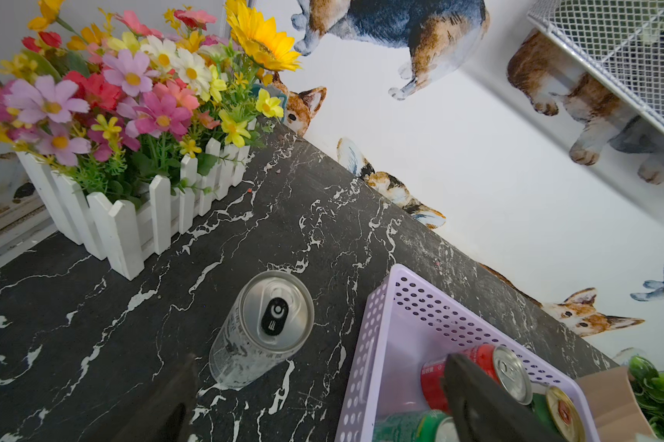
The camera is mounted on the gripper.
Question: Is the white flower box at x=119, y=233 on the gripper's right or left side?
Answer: left

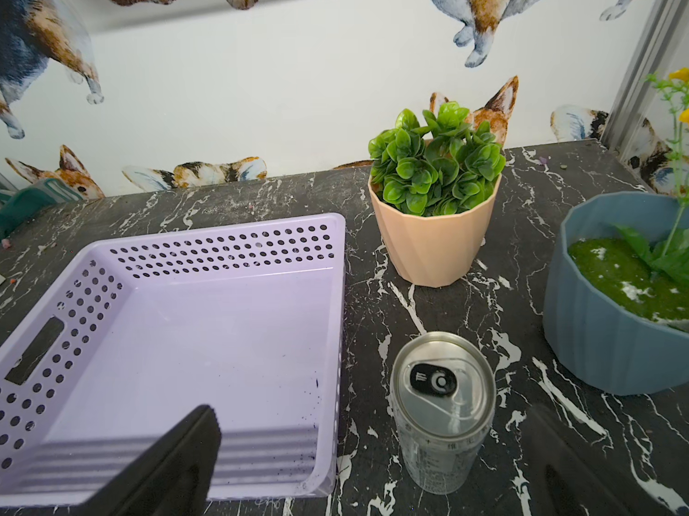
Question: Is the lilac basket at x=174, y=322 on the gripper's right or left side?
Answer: left

